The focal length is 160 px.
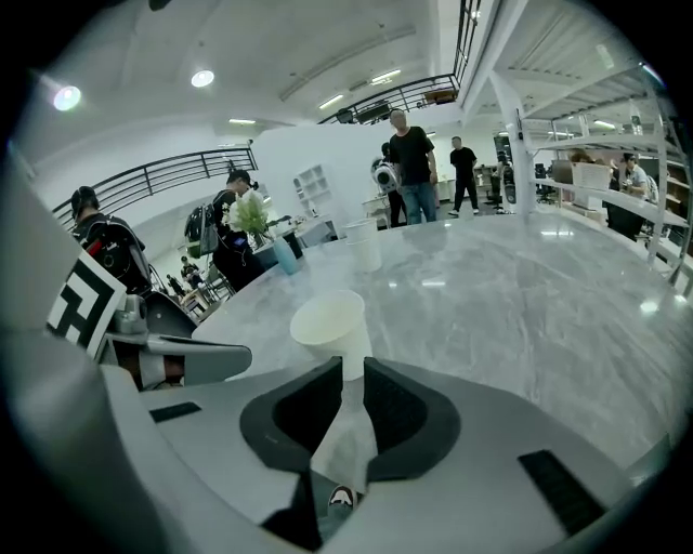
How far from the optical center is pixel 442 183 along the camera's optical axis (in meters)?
4.038

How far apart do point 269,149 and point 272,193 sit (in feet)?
3.859

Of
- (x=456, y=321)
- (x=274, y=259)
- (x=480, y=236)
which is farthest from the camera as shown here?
(x=274, y=259)

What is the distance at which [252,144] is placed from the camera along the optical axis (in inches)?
133.72

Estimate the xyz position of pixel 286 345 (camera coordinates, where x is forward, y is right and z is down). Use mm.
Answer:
(233, -99, 103)

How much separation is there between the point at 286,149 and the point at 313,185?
48.15 inches

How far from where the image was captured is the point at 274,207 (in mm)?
4122

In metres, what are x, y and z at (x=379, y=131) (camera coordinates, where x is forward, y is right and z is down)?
(2.641, 0.597, -3.030)

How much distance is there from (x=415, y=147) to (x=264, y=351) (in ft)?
6.804

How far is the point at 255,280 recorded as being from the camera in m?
0.624

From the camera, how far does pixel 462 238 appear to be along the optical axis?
0.361m

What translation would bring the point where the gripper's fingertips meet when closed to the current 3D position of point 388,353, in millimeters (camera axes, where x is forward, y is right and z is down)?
(65, 49, 30)

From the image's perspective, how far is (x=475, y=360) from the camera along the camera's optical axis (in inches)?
4.94

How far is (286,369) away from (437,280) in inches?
10.47

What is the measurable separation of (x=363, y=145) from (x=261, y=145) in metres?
2.825

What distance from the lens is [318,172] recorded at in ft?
10.790

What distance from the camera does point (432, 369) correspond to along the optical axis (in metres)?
0.137

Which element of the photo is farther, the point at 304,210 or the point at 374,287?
the point at 304,210

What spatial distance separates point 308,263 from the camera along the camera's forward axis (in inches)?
22.79

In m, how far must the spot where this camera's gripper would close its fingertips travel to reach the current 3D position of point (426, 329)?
0.124

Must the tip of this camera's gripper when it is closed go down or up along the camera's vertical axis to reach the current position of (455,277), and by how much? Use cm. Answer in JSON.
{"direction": "up", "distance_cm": 5.6}

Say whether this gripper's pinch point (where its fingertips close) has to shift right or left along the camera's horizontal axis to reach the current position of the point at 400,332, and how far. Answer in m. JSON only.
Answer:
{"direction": "right", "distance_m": 0.068}

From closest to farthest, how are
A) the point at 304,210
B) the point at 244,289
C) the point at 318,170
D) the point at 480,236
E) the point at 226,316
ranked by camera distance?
the point at 480,236
the point at 226,316
the point at 244,289
the point at 318,170
the point at 304,210

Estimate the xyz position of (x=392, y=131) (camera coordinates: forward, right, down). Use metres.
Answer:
(2.597, 0.857, -3.014)

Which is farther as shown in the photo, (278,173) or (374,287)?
(278,173)

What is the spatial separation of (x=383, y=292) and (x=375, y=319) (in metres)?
0.065

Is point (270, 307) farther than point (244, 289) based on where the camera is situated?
No
